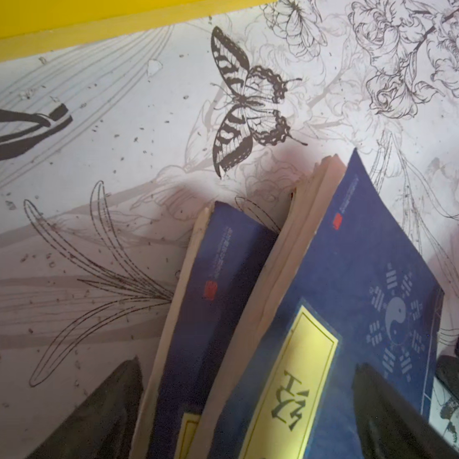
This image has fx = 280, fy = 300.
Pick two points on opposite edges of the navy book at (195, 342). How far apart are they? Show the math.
True size ≈ 2.2 cm
Edges: (172, 334), (224, 353)
Size in the image = √((224 − 172)² + (353 − 334)²) = 55 px
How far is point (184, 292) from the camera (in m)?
0.112
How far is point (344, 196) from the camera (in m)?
0.138
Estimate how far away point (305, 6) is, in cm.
21.3
